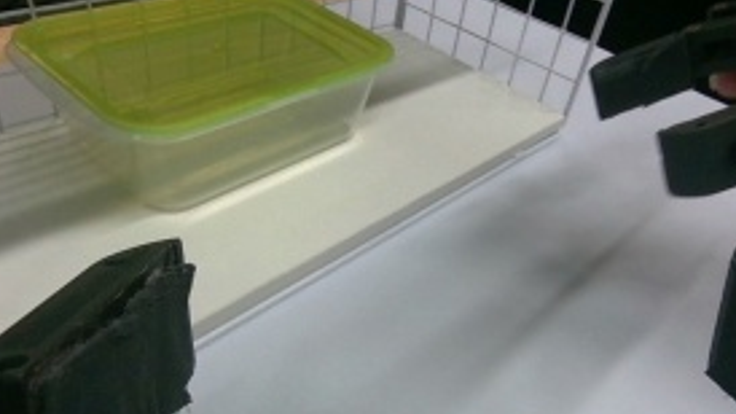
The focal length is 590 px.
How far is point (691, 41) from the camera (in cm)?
22.5
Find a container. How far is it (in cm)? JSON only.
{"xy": [200, 76], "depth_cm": 32.1}
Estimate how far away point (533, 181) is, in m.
0.348
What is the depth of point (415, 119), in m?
0.352
